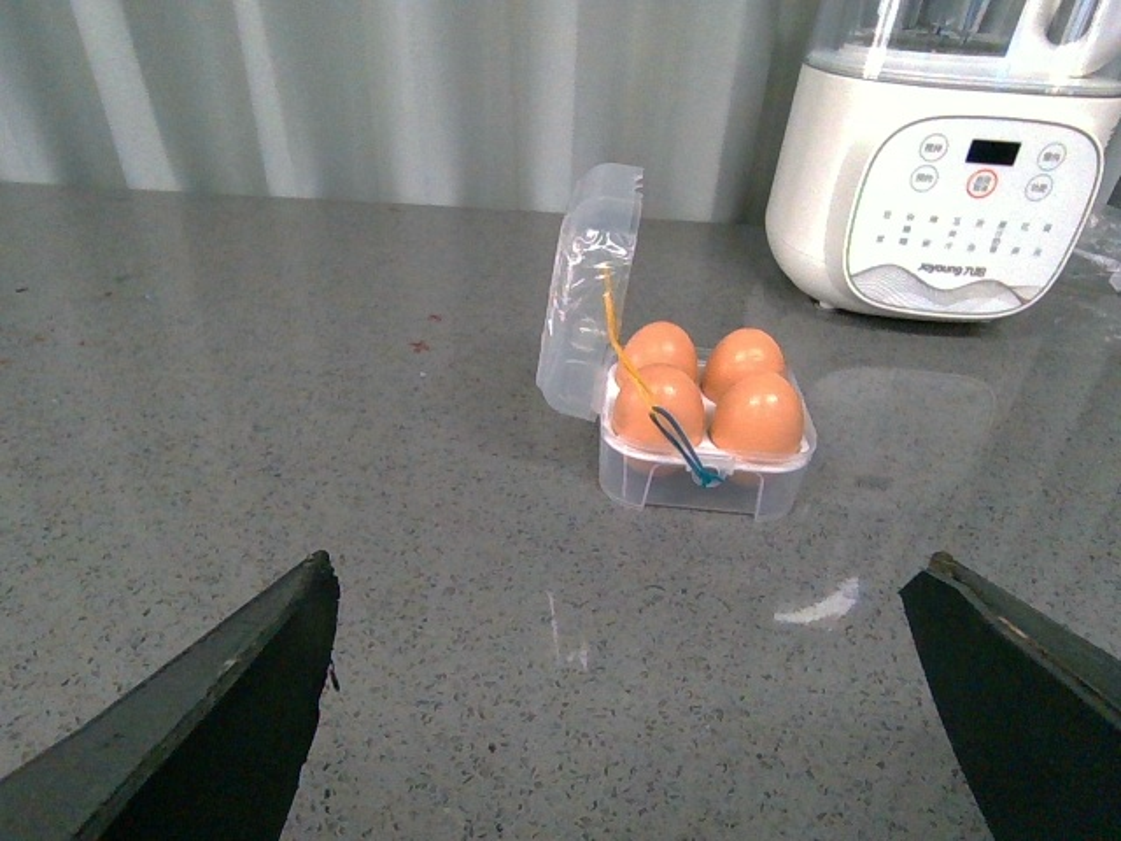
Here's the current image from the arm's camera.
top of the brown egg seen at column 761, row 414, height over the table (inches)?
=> 2.3
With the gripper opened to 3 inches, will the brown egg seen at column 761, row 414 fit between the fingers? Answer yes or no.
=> yes
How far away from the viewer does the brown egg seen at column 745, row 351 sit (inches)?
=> 13.7
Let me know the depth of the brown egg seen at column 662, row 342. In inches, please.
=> 13.8
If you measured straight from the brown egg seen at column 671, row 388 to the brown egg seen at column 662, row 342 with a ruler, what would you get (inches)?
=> 1.7
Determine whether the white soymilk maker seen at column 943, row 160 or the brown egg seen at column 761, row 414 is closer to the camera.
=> brown egg
